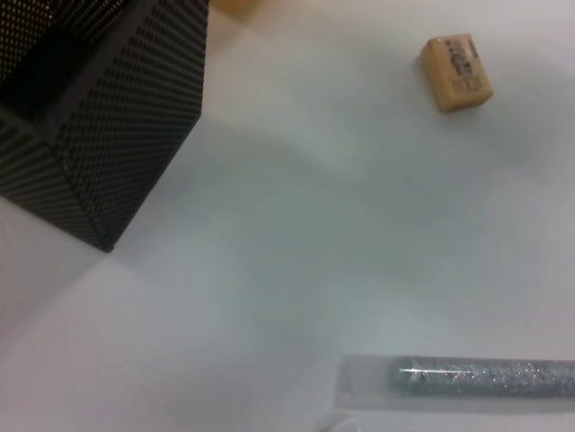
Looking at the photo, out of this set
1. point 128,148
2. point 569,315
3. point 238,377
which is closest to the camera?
point 128,148

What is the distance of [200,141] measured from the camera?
0.757ft

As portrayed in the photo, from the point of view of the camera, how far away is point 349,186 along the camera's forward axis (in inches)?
9.29

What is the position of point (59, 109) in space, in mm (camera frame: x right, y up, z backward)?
(-45, 22, -112)

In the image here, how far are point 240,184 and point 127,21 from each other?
4.43 inches

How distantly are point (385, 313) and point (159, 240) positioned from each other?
9.5 cm

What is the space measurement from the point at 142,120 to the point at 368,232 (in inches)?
4.28

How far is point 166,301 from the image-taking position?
0.21m

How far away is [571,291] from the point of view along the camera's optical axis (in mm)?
239

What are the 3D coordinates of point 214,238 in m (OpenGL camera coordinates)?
(-0.027, -0.008, -0.219)

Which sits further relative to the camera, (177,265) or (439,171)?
(439,171)

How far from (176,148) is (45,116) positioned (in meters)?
0.11

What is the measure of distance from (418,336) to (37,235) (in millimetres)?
153

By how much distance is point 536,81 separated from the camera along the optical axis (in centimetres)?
27.0

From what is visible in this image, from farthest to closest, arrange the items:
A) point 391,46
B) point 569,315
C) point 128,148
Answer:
point 391,46
point 569,315
point 128,148

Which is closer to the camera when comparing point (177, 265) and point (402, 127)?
point (177, 265)

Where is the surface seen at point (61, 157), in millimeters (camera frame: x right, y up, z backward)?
(-50, 14, -126)

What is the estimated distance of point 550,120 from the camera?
0.27 m

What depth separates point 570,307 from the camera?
23.6 centimetres

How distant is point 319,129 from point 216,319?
3.71 inches

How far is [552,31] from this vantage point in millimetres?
281

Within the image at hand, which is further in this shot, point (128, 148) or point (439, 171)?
point (439, 171)

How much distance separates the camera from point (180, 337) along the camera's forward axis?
0.21m
